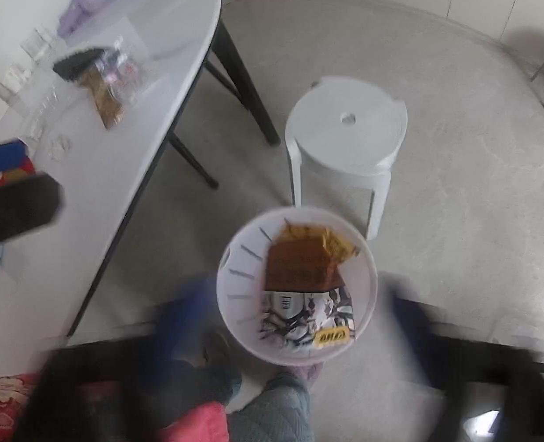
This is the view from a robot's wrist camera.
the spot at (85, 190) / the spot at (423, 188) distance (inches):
40.5
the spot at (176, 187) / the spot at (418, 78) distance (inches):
50.3
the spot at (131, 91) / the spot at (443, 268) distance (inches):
39.5
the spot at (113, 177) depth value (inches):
10.2
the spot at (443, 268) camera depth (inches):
31.9
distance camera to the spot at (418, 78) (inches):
42.0
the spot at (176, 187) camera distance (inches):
45.5
